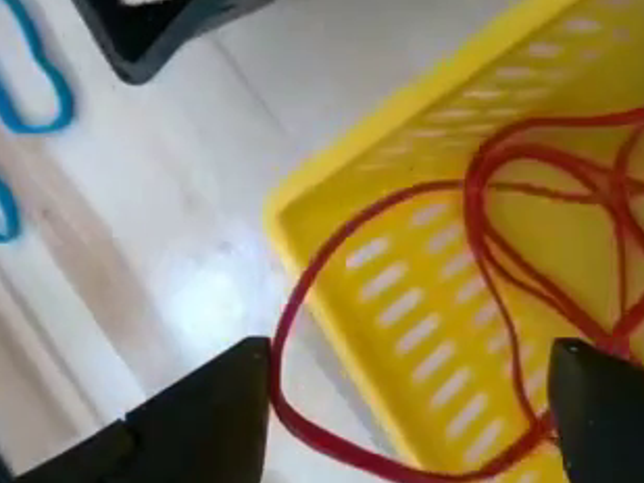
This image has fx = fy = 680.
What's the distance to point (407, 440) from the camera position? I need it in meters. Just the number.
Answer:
0.136
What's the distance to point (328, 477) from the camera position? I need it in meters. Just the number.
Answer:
0.236
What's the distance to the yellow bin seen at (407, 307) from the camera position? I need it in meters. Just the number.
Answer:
0.150
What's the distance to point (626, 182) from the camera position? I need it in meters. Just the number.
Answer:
0.149
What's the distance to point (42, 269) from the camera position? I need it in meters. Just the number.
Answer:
0.292
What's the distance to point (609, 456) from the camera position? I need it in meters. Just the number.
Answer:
0.083
